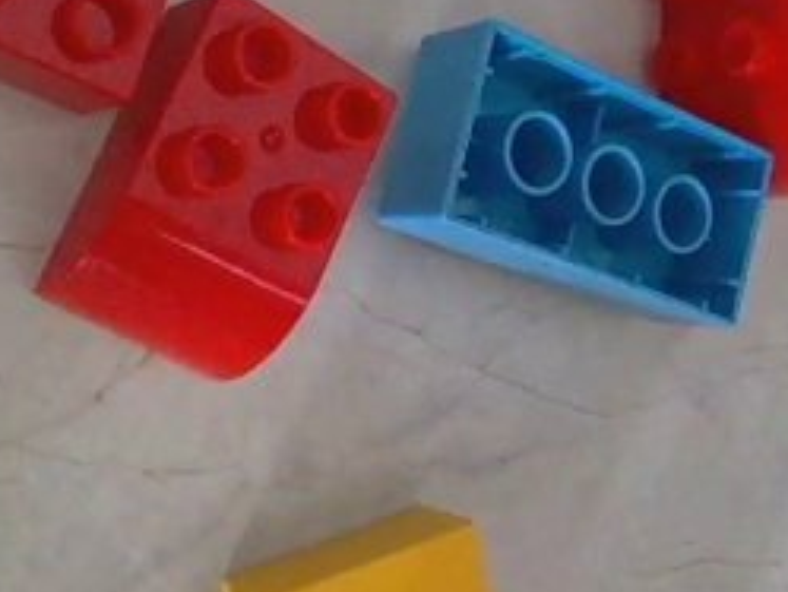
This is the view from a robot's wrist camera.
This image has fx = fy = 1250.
- Which direction must the red lego at [213, 210] be moved, horizontally, to be centred in the photograph?
- right
- Which horizontal direction does the red lego at [213, 210] take toward the blue brick at [542, 169] in this image, right or left?
- right
- Can you confirm whether the red lego at [213, 210] is wider than 87 mm?
- no
